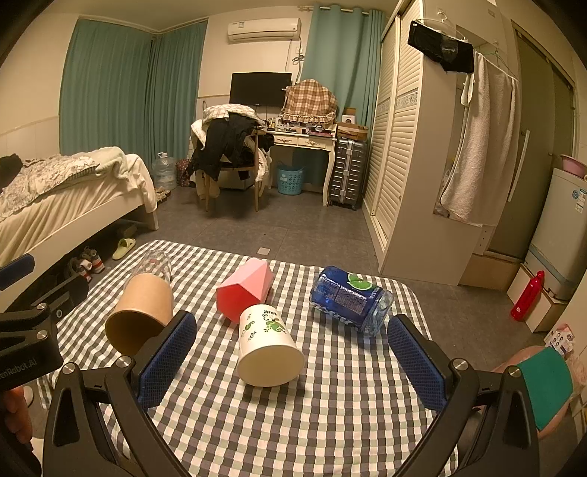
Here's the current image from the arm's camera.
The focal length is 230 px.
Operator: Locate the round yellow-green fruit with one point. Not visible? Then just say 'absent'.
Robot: absent
Operator: Locate the white cup and estimate the distance from the camera (meters). Not visible? Then just say 'absent'.
Robot: (267, 346), 0.195 meters
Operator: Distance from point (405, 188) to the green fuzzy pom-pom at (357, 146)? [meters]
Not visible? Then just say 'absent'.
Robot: absent
Operator: Please report the distance between the lens and point (323, 224). [meters]
Robot: About 1.927 meters
